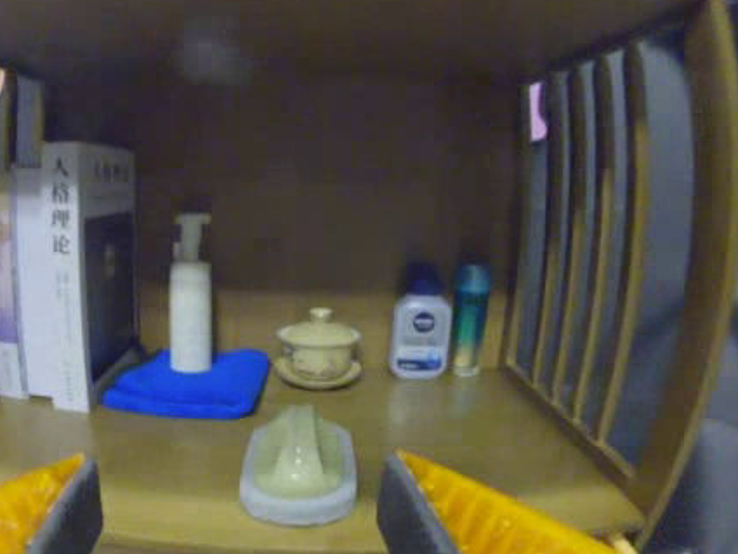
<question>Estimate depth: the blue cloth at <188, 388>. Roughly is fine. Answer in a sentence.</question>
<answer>The depth is 47 centimeters.</answer>
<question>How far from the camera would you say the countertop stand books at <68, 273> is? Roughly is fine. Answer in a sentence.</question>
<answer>It's 41 centimeters away.</answer>
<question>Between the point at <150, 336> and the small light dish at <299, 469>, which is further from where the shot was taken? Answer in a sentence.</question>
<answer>It would be the point at <150, 336>.</answer>
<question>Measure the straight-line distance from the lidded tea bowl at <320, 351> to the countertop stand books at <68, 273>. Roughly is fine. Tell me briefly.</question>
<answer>About 25 centimeters apart.</answer>
